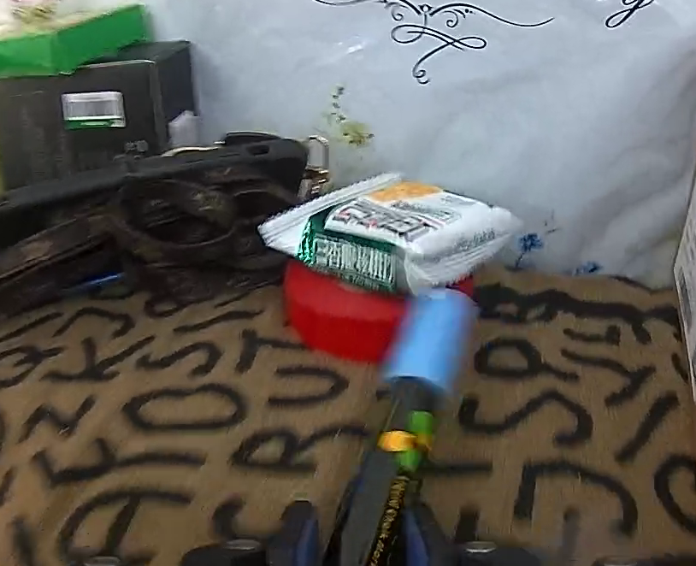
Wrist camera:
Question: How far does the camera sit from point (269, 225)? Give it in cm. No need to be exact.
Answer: Around 25 centimetres

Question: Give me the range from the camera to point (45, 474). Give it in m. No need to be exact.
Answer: Around 0.18 metres

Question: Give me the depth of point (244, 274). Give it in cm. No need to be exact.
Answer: Around 28 centimetres

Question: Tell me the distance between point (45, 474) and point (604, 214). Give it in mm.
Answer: Around 242 millimetres

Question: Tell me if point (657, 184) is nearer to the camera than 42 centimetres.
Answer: Yes

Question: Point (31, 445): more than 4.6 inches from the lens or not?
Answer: Yes

